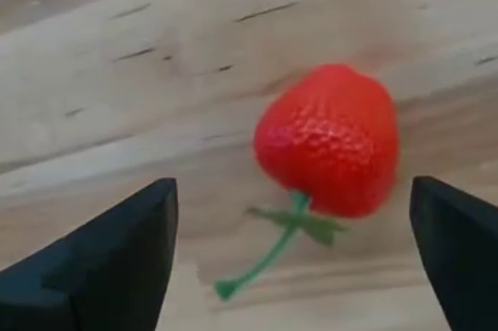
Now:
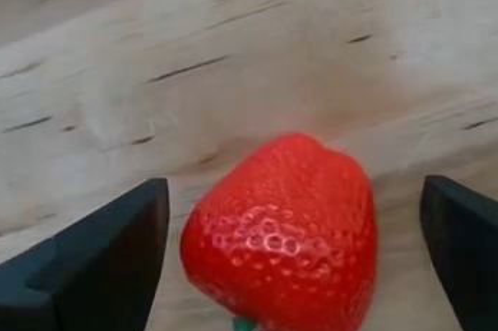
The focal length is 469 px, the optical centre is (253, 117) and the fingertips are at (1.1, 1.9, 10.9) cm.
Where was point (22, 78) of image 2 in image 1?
[132, 17]
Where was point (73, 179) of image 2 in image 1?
[169, 99]
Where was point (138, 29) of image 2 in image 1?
out of view
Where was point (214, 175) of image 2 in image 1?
[275, 95]
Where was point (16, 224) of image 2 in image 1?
[120, 134]
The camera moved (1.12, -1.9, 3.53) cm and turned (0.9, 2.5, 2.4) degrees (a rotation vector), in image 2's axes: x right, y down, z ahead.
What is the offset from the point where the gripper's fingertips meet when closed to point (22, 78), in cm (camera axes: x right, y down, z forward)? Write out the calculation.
In image 1: (132, 17)
Lens distortion: small
With the camera's turn undone = (132, 17) rotated by (-0.9, -2.5, -2.4) degrees = (106, 29)
Parallax in x = 106 - 22 = 84 px
Pixels from centre = 106 - 253 = -147 px
Depth = (focal length · move right - pixels from centre · move ahead) / parallax = (469 · 1.12 - (-147) · 3.53) / 84 = (525.28 - (-518.91)) / 84 = 1044.19 / 84 = 12.4 cm
Right of the camera = (x - centre x) · depth / focal length = (22 - 253) · 12.4 / 469 = -6.1 cm
Down from the camera = (y - centre y) · depth / focal length = (78 - 117) · 12.4 / 469 = -1.0 cm
From the fingertips = (right, down, depth) - fingertips = (-6.1, -1.0, 12.4) - (1.1, 1.9, 10.9) = (-7.2, -2.9, 1.5) cm
Would closing now pinch that exact spot? no
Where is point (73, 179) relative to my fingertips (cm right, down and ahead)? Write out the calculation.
In image 1: (169, 99)
Lens distortion: small
With the camera's turn undone = (169, 99) rotated by (-0.9, -2.5, -2.4) degrees = (147, 110)
Parallax in x = 147 - 73 = 74 px
Pixels from centre = 147 - 253 = -106 px
Depth = (focal length · move right - pixels from centre · move ahead) / parallax = (469 · 1.12 - (-106) · 3.53) / 74 = (525.28 - (-374.18)) / 74 = 899.46 / 74 = 12.2 cm
Right of the camera = (x - centre x) · depth / focal length = (73 - 253) · 12.2 / 469 = -4.7 cm
Down from the camera = (y - centre y) · depth / focal length = (179 - 117) · 12.2 / 469 = 1.6 cm
From the fingertips = (right, down, depth) - fingertips = (-4.7, 1.6, 12.2) - (1.1, 1.9, 10.9) = (-5.8, -0.3, 1.3) cm
Would closing now pinch that exact spot? no
